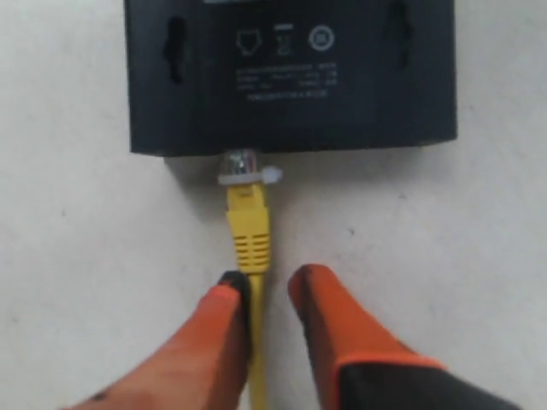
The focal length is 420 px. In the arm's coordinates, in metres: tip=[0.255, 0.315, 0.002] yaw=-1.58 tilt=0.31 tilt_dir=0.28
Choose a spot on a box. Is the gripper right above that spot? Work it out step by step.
Box: pixel (291, 85)
Where the gripper would land: (280, 288)
Gap right in the image: about 0.002 m
Gap up in the image: about 0.059 m
Image right, in the arm's axes = (cos(yaw), sin(yaw)) = (cos(-1.58), sin(-1.58)) = (-0.009, -1.000)
Image up, in the arm's axes = (-sin(yaw), cos(yaw)) = (1.000, -0.009)
Move = gap right * image right + gap up * image up = 0.002 * (-0.009, -1.000) + 0.059 * (1.000, -0.009) = (0.059, -0.003) m
Goal = tip + move = (0.255, 0.315) + (0.059, -0.003) = (0.314, 0.312) m
Length of the move = sqrt(0.059^2 + (-0.003)^2) = 0.059 m
Lined up (within 0.02 m)? 0.059 >= 0.02, so no
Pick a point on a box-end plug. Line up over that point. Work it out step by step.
Box-end plug: pixel (244, 166)
Where the gripper would land: (280, 288)
Gap right in the image: about -0.009 m
Gap up in the image: about 0.039 m
Image right, in the arm's axes = (cos(yaw), sin(yaw)) = (cos(-1.58), sin(-1.58)) = (-0.009, -1.000)
Image up, in the arm's axes = (-sin(yaw), cos(yaw)) = (1.000, -0.009)
Move = gap right * image right + gap up * image up = -0.009 * (-0.009, -1.000) + 0.039 * (1.000, -0.009) = (0.039, 0.009) m
Goal = tip + move = (0.255, 0.315) + (0.039, 0.009) = (0.294, 0.324) m
Length of the move = sqrt(0.039^2 + 0.009^2) = 0.040 m
Lined up already (within 0.02 m)? 0.040 >= 0.02, so no
